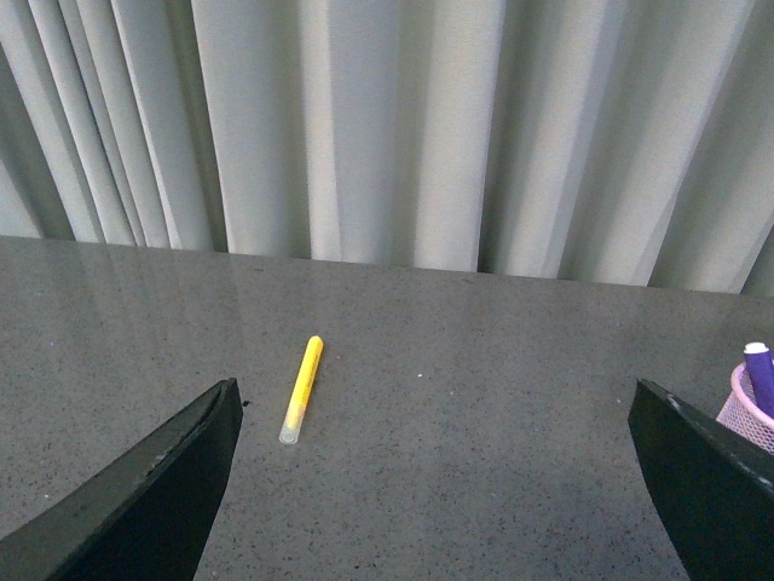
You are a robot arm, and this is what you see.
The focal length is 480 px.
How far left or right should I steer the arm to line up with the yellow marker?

86 mm left

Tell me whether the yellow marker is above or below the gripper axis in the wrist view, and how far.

224 mm down

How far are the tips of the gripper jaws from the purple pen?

356 mm

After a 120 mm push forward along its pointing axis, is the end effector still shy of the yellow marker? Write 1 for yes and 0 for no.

1

